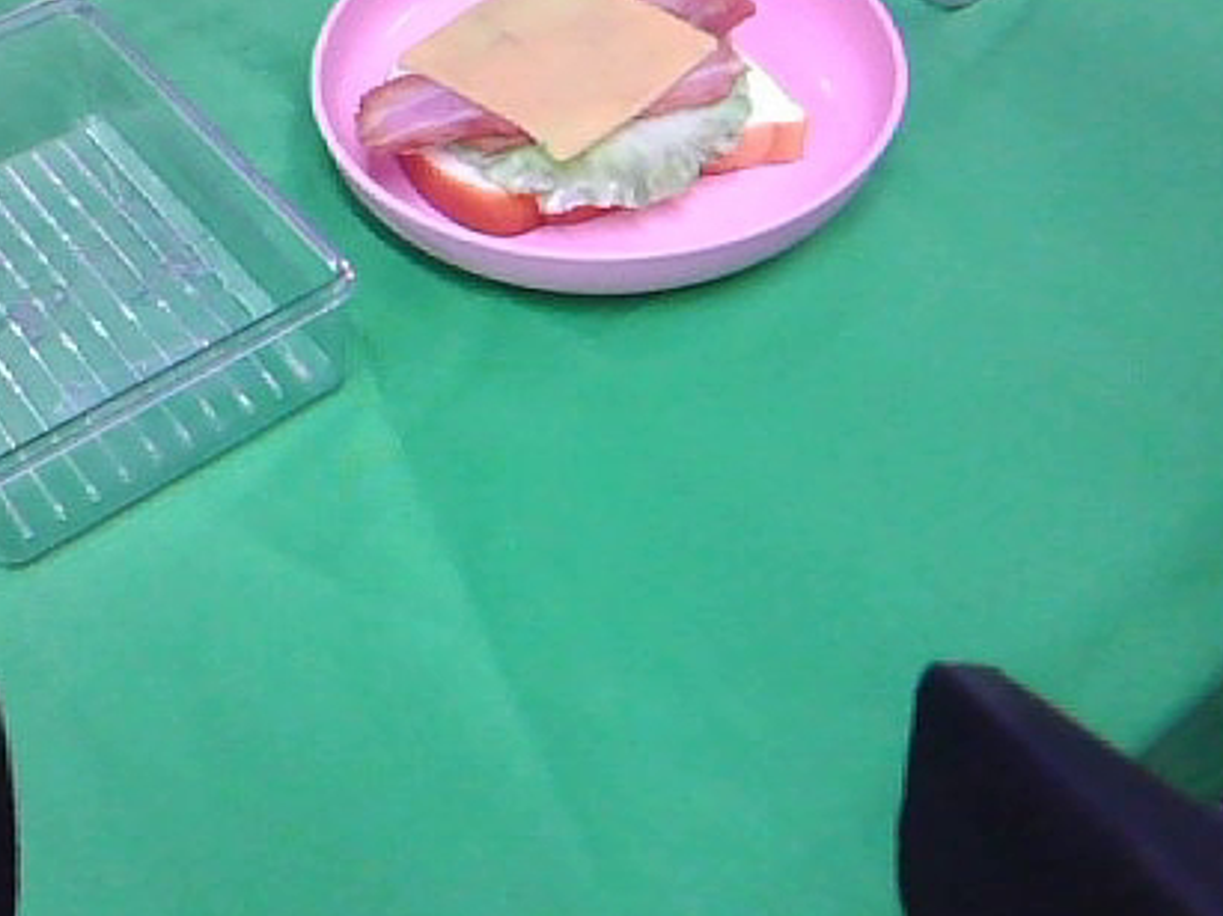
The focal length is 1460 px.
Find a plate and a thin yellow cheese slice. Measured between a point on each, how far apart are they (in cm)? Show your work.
Plate: pixel (825, 37), depth ≈ 54.9 cm
Thin yellow cheese slice: pixel (566, 55), depth ≈ 51.2 cm
Difference across the image ≈ 10.0 cm
Depth difference = 54.9 - 51.2 = 3.7 cm
Straight-line distance = sqrt(difference across the image^2 + depth difference^2) = sqrt(10.0^2 + 3.7^2) = 10.7 cm
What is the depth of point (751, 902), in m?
0.358
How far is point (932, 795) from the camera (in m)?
0.114
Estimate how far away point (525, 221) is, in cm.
49.9
